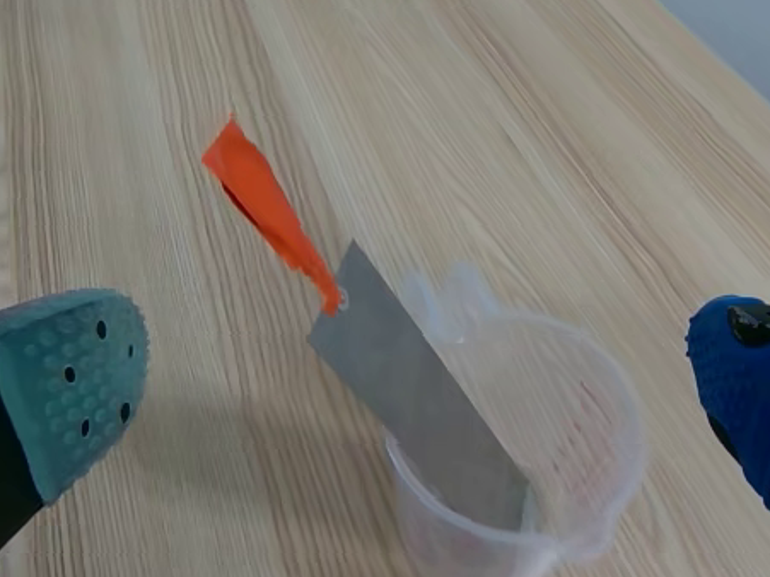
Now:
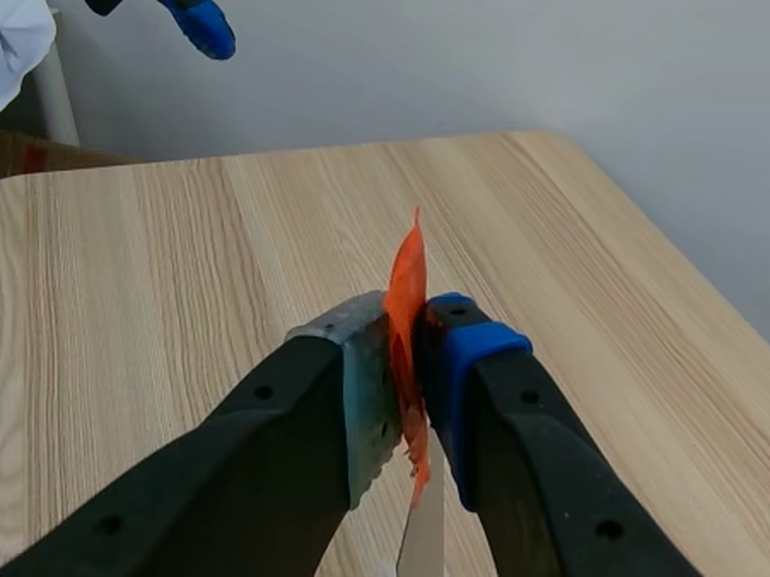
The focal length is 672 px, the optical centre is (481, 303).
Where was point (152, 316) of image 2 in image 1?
[147, 81]
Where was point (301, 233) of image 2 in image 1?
[308, 14]
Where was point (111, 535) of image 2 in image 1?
on the gripper
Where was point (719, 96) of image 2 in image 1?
out of view
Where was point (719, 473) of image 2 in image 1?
[765, 258]
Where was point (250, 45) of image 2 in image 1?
out of view
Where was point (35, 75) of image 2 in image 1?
out of view
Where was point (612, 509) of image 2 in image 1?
on the gripper
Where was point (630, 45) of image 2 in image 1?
out of view
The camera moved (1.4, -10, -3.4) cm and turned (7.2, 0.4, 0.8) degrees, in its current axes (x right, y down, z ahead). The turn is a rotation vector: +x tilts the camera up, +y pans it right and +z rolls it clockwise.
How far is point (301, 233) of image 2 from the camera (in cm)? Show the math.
Match in image 1: (308, 14)
Lens distortion: small
Corrected for the turn = (308, 14) rotated by (-7.2, -0.4, -0.8) degrees = (307, 111)
Parallax in y = 111 − 233 = -122 px
Pixels from centre = 111 − 303 = -192 px
Depth = (focal length × move down − pixels from centre × move ahead) ÷ parallax = (672 × (-10) − (-192) × (-3.4)) ÷ (-122) = (-6720 − 652.8) ÷ (-122) = -7372.8 ÷ (-122) = 60.4 cm
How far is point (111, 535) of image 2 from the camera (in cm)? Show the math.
Match in image 1: it moves with the camera, so can't triangulate
Depth ≈ 6.2 cm
